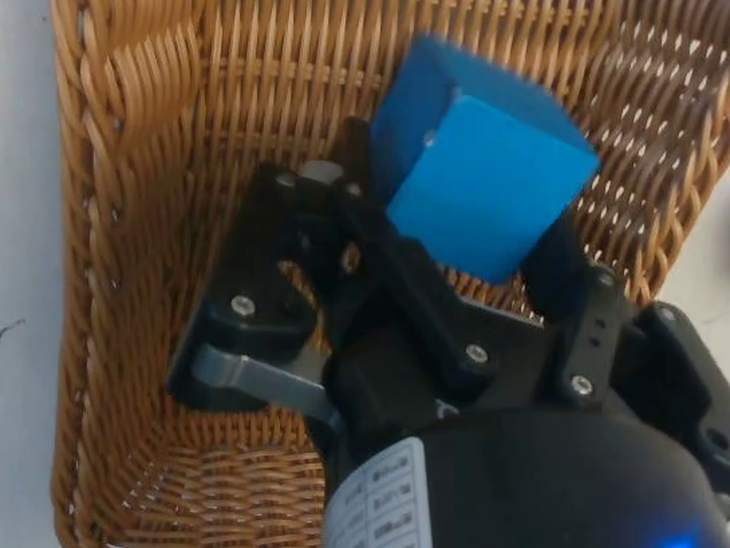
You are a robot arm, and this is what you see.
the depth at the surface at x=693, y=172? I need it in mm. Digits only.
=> 245
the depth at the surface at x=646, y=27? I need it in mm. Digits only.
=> 257
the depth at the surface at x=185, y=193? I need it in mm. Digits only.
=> 280
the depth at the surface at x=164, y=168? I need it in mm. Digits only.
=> 258
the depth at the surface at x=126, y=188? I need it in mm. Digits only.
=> 237
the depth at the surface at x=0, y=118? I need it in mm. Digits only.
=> 277
